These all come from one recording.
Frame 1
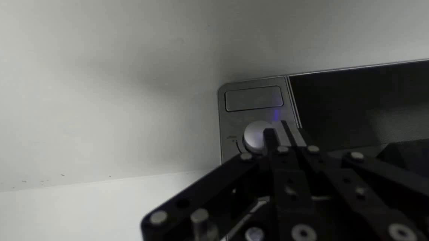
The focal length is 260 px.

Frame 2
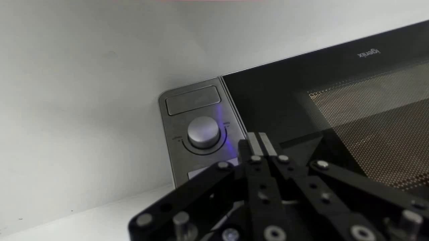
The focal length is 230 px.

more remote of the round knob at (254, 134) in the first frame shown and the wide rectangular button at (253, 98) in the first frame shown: the wide rectangular button
